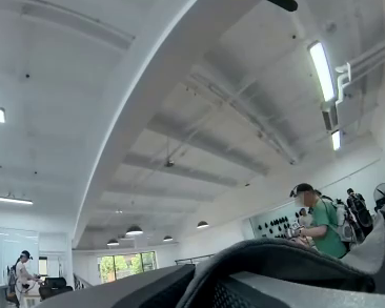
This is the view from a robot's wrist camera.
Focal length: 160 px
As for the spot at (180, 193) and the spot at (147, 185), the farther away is the spot at (180, 193).
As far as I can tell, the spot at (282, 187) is 5.20 m from the camera.
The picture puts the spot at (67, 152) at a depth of 3.06 m.
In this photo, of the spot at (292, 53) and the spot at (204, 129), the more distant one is the spot at (204, 129).
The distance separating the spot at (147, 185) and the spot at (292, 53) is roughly 5.02 m.
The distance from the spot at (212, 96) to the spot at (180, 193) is 4.29 m.
